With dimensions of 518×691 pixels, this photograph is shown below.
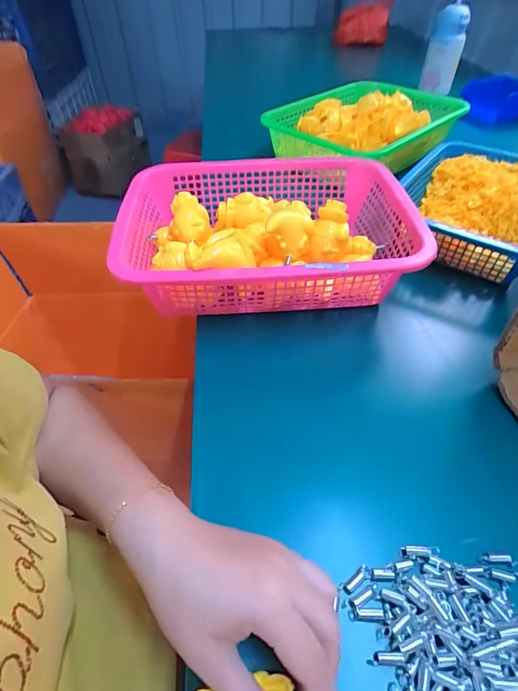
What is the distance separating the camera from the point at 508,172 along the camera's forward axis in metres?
0.592

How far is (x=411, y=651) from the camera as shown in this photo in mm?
240

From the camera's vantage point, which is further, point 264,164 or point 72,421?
point 264,164

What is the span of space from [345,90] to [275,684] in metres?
1.018

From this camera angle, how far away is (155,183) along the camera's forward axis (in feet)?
1.731

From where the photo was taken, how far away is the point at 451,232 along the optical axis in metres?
0.464

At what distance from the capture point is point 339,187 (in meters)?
0.565

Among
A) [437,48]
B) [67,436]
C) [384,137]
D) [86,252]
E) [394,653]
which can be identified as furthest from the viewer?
[437,48]

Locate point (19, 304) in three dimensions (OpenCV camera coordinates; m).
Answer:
(-0.537, -0.091, 0.838)

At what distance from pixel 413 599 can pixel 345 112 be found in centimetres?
78.2

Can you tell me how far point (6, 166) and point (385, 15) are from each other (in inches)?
62.29

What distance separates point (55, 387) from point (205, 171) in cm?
35.5

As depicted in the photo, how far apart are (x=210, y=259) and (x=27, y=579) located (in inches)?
11.15

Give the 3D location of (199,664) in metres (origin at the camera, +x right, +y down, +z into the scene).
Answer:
(-0.034, 0.181, 0.211)

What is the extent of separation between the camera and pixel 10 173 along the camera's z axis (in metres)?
1.504

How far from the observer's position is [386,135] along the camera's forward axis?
2.232ft

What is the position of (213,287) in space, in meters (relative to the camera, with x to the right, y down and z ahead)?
(-0.049, -0.063, 0.401)

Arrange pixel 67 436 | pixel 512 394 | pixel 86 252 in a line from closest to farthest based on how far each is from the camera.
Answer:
pixel 67 436, pixel 512 394, pixel 86 252

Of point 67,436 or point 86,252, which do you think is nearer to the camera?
point 67,436

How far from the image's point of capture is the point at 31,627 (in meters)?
0.185

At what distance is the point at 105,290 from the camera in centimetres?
87.1

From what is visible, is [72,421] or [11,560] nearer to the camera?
[11,560]

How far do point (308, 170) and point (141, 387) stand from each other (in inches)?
15.36
